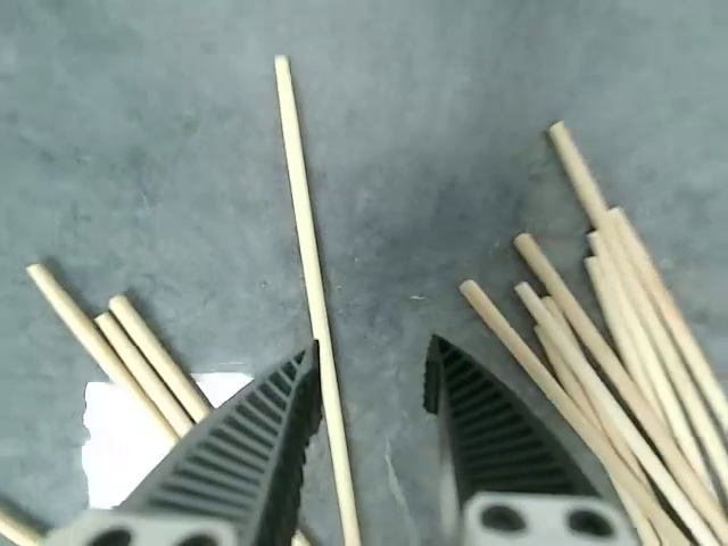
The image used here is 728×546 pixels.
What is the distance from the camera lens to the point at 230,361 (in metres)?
0.17

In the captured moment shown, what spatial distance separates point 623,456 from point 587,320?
0.05 m

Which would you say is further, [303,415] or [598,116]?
[598,116]

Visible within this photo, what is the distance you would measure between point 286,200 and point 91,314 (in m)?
0.07

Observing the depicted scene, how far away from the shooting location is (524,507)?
0.07 metres

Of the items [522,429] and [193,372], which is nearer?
[522,429]

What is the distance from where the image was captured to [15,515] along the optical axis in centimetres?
17.3

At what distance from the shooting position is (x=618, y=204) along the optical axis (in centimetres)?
18.0

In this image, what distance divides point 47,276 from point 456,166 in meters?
0.14

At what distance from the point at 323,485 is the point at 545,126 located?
14.6 centimetres

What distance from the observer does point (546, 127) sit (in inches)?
7.01

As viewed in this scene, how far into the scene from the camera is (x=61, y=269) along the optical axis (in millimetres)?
170

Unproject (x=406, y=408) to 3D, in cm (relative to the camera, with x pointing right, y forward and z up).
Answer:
(1.6, 17.9, -4.7)

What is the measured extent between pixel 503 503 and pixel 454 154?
12.6cm

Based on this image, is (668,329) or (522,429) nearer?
(522,429)

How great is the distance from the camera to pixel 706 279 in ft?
0.60

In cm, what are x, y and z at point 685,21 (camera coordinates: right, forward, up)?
(11.4, 18.0, 8.9)

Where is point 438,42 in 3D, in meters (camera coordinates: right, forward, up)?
(0.026, 0.175, 0.079)

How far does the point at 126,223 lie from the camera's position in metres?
0.17

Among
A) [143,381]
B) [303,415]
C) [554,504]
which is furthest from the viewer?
[143,381]

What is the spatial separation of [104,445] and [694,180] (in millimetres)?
223

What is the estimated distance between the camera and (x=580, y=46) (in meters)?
0.18

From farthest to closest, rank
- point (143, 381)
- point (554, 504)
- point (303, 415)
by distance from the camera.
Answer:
point (143, 381)
point (303, 415)
point (554, 504)
